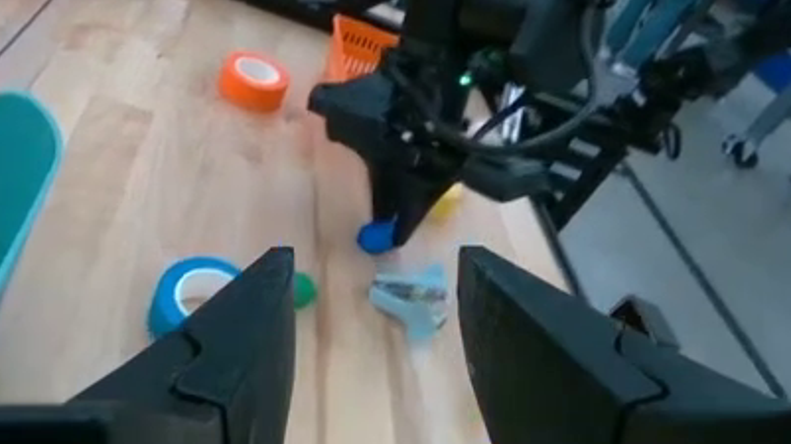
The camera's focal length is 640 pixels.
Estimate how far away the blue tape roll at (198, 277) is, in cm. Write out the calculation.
Physical size ~ 5.2 cm
Edges: (149, 318), (217, 259)
Size in pixels = sqrt((217 - 149)**2 + (318 - 259)**2) = 90 px
Distance from the camera = focal length * physical size / size in pixels = 640 * 5.2 / 90 = 37.0 cm
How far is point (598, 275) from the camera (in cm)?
221.0
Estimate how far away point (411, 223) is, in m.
0.46
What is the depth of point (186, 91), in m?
0.55
